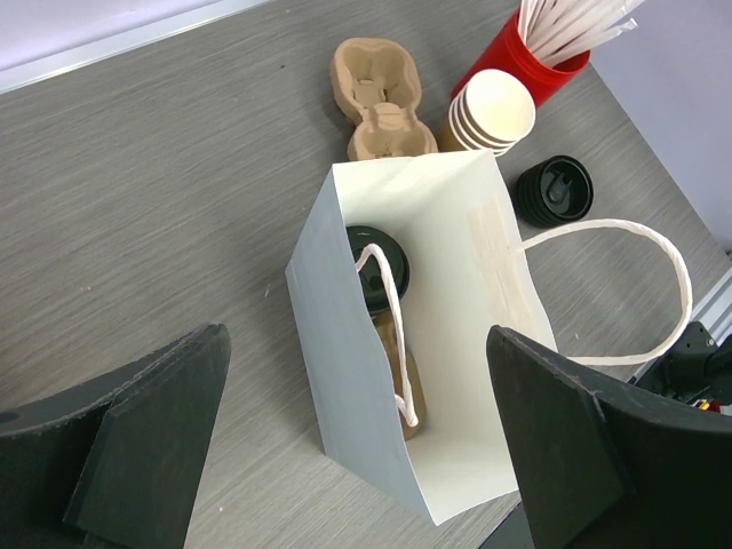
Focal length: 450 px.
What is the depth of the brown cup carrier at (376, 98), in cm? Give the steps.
True size ≈ 10.3 cm
Opposite edges: (340, 107), (419, 89)
Size in the image = √((419 - 340)² + (107 - 89)²) = 81 px
Depth = focal length × true size / size in the image = 450 × 10.3 / 81 = 57.2 cm
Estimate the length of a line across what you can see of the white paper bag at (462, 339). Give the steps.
True size ≈ 19.1 cm
Opposite edges: (388, 493), (517, 228)
Size in the image = √((517 - 388)² + (493 - 228)²) = 295 px
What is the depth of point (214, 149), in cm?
52.3
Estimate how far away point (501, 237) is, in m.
0.306
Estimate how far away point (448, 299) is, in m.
0.389
